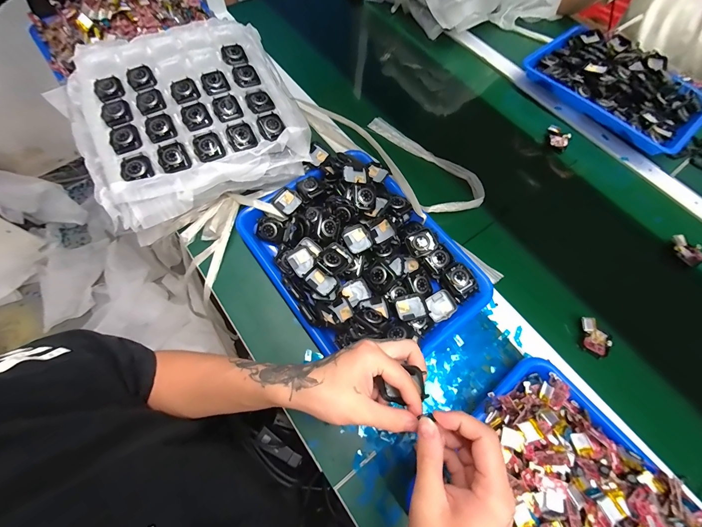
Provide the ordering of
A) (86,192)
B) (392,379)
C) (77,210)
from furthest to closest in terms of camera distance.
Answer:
(86,192) > (77,210) > (392,379)

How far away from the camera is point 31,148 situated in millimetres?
1145

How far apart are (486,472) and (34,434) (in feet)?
1.034

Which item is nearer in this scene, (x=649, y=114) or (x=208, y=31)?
(x=208, y=31)

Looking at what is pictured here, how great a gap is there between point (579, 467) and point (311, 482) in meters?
0.340

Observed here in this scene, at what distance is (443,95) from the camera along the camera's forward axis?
0.800 meters

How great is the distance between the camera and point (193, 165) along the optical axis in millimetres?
409

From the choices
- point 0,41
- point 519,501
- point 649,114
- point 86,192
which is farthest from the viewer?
point 86,192

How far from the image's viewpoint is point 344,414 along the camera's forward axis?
0.262m

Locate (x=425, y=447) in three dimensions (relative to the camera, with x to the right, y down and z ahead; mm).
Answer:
(60, 149, 240)

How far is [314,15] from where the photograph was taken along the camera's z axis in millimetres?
834

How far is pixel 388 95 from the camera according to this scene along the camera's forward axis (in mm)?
1148

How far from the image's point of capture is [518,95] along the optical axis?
65.6 centimetres

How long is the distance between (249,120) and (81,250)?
1.223 metres

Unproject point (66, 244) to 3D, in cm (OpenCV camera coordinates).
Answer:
(-115.9, -7.5, 120.0)

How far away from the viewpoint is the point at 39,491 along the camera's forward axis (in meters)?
0.177

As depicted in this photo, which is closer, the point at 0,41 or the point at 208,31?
the point at 208,31

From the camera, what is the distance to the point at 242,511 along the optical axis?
0.293 metres

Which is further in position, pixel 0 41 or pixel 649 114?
pixel 0 41

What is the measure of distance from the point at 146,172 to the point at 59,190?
110.9 centimetres

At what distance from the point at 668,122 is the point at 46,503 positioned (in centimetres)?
96.8

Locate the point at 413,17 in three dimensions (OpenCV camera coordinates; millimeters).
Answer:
(147, -580, 700)

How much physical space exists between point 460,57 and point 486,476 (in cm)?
82.8
